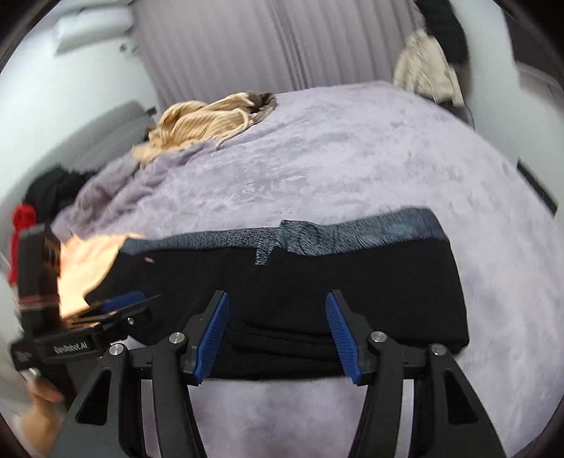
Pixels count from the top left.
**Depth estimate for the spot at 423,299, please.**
About 170 mm

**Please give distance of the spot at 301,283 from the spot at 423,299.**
About 131 mm

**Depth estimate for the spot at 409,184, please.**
About 315 mm

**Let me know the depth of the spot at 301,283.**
About 228 mm

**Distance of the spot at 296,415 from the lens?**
About 149 mm

